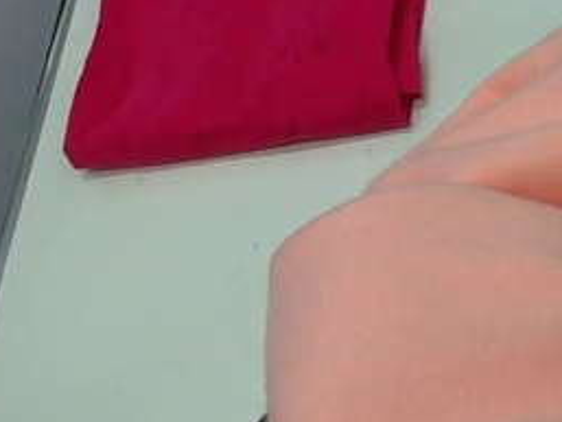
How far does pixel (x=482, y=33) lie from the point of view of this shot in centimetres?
53.9
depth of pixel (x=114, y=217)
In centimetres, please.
58.8
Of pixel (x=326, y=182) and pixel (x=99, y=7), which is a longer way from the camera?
pixel (x=99, y=7)
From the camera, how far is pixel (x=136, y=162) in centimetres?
59.3
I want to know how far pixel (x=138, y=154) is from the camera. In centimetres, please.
58.6
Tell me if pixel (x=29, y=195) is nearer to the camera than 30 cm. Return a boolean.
False
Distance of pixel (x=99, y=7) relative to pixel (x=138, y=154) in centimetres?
14.1
